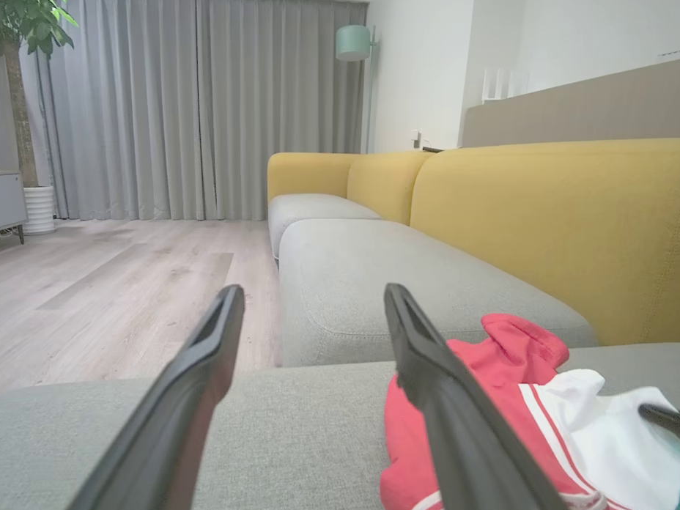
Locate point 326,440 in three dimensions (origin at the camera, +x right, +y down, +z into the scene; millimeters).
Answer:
(-11, 152, 286)

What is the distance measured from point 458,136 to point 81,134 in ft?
10.530

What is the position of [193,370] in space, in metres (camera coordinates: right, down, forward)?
(-0.030, 0.024, 0.071)

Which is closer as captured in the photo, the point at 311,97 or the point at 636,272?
the point at 636,272

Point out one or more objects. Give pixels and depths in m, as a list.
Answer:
- garment (534,423): 0.294 m
- yellow backrest (576,229): 0.816 m

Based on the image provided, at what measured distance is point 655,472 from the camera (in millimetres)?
245

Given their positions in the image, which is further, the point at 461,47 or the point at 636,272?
the point at 461,47

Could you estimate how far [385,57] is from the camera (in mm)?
2931

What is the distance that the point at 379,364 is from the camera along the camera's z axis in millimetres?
450

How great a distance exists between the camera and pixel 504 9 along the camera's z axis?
5.779 feet

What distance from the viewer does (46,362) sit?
0.975 m

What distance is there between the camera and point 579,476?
24.9cm

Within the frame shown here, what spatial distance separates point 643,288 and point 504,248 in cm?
38.4

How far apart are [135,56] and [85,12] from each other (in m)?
0.519

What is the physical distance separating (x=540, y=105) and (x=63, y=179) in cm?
372.0

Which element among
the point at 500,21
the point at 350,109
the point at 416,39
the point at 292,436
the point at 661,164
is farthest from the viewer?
the point at 350,109

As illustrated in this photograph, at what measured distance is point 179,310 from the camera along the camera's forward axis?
1391 mm

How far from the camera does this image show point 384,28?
2.976 m
